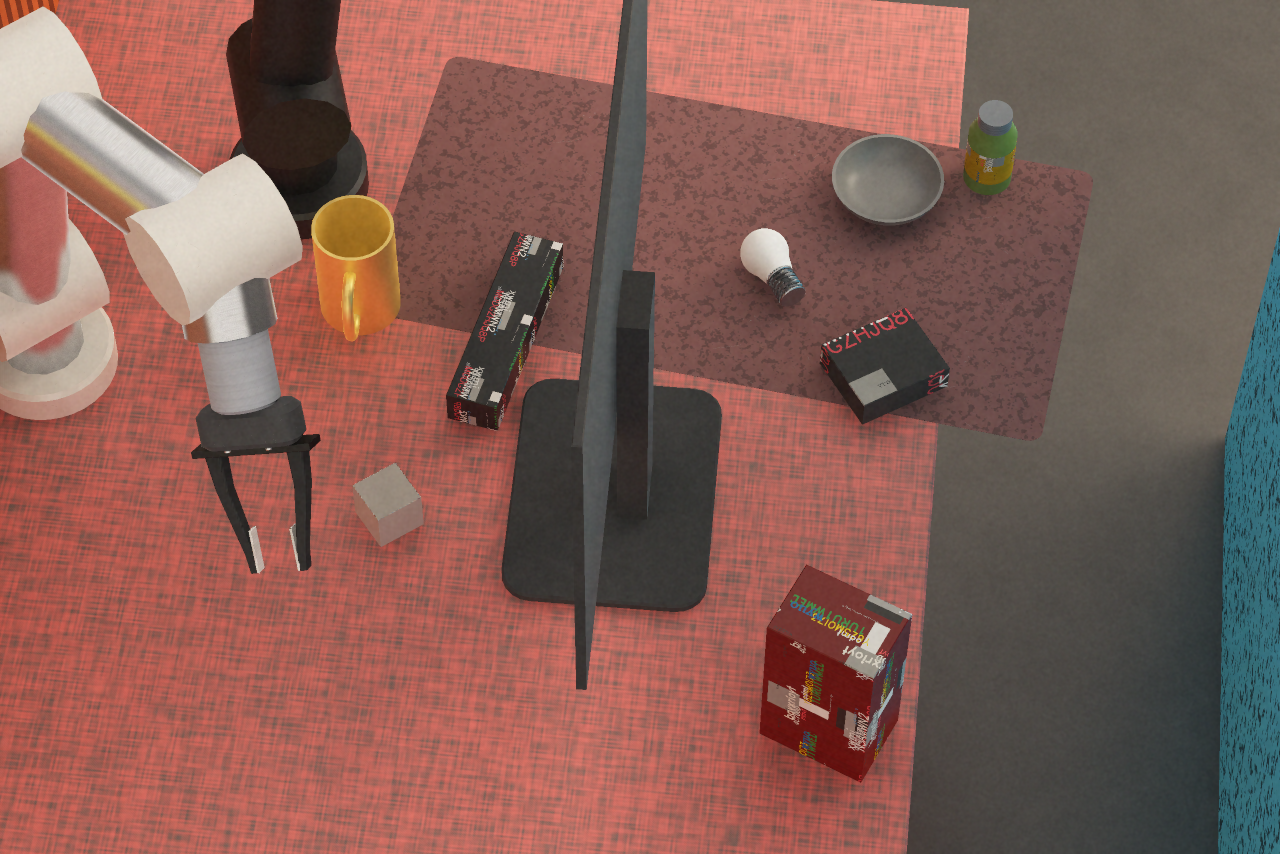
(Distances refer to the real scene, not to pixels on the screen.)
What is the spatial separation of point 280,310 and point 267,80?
0.693ft

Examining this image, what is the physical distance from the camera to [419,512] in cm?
284.3

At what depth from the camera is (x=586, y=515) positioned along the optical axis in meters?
2.440

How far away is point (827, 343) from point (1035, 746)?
2.442ft

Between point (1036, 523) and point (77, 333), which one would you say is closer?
point (77, 333)

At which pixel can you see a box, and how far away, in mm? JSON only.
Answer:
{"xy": [505, 331], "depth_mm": 2928}

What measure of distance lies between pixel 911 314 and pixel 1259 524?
560mm

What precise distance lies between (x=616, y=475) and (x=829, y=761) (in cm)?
32.1

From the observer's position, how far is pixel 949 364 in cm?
295.5

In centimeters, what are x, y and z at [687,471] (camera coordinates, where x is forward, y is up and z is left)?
(288.0, -3.7, -4.0)

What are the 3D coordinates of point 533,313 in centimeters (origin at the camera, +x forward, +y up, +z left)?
(293.9, 9.7, 9.1)

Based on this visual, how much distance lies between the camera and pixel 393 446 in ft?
9.530

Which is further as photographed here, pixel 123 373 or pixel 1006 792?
pixel 1006 792

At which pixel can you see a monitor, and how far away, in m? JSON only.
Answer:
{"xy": [650, 438], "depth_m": 2.804}

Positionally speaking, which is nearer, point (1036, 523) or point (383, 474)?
point (383, 474)

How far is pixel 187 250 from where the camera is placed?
2510 millimetres

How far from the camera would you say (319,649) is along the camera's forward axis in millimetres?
2792

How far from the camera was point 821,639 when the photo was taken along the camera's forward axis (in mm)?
2607

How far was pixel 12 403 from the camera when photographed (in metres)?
2.900
